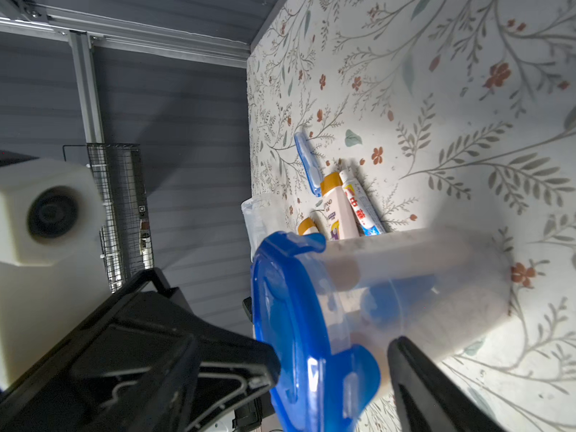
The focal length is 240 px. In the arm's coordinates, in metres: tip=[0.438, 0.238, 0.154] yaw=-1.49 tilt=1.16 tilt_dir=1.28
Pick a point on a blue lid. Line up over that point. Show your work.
Blue lid: pixel (327, 386)
Spot straight below the gripper: (411, 314)
Error right in the picture ~ 0.012 m, after correcting for the viewing angle (in raw pixels, the point is left of the landing spot)
Error up in the picture ~ -0.007 m
Picture right, in the arm's axes = (cos(yaw), sin(yaw)) = (cos(-1.49), sin(-1.49)) = (0.081, -0.997)
Picture up, in the arm's axes = (-sin(yaw), cos(yaw)) = (0.997, 0.081)
Move = error right * picture right + error up * picture up = 0.012 * (0.081, -0.997) + (-0.007) * (0.997, 0.081) = (-0.006, -0.013) m
Target = tip + move = (0.438, 0.238) + (-0.006, -0.013) = (0.432, 0.225) m
Length of the move = sqrt((-0.006)**2 + (-0.013)**2) = 0.014 m
Lined up already (within 0.02 m)? 0.014 < 0.02, so yes
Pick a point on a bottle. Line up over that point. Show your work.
Bottle: pixel (342, 225)
Spot straight below the gripper: (411, 314)
Error right in the picture ~ -0.141 m
Error up in the picture ~ 0.014 m
Picture right, in the arm's axes = (cos(yaw), sin(yaw)) = (cos(-1.49), sin(-1.49)) = (0.081, -0.997)
Picture up, in the arm's axes = (-sin(yaw), cos(yaw)) = (0.997, 0.081)
Move = error right * picture right + error up * picture up = -0.141 * (0.081, -0.997) + 0.014 * (0.997, 0.081) = (0.003, 0.142) m
Target = tip + move = (0.438, 0.238) + (0.003, 0.142) = (0.441, 0.380) m
Length of the move = sqrt(0.003**2 + 0.142**2) = 0.142 m
Lined up already (within 0.02 m)? 0.142 >= 0.02, so no
